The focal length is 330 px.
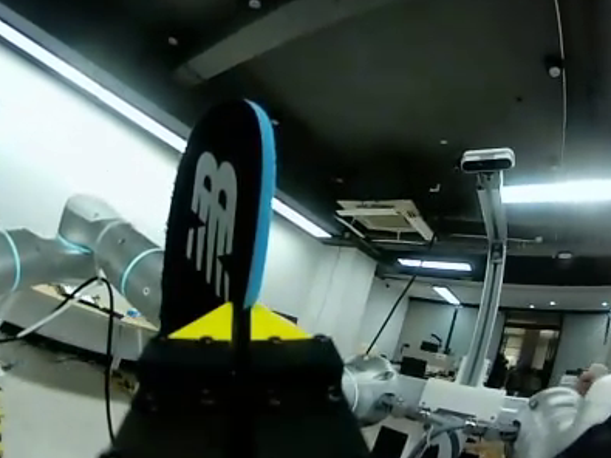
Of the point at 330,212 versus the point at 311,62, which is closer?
the point at 311,62

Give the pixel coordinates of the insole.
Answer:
(218, 220)

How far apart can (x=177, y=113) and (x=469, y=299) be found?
678.9cm

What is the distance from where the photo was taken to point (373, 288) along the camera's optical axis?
21.314 feet

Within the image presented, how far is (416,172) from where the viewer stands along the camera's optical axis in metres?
4.024

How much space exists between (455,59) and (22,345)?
4568 mm

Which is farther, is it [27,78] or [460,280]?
[460,280]

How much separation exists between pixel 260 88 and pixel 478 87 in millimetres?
2251

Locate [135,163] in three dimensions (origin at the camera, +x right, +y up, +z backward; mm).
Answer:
(-1722, 655, -2951)

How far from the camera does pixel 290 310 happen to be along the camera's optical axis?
16.085 ft

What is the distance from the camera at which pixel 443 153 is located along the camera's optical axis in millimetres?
3494

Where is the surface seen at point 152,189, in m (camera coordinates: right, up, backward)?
(-1.586, 0.396, -3.114)

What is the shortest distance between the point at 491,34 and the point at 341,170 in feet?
9.511

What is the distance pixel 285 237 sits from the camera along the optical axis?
15.735 feet

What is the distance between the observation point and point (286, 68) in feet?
9.473

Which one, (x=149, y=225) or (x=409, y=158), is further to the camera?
(x=409, y=158)

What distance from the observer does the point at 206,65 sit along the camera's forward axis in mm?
2608

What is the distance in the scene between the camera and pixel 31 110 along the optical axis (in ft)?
6.774
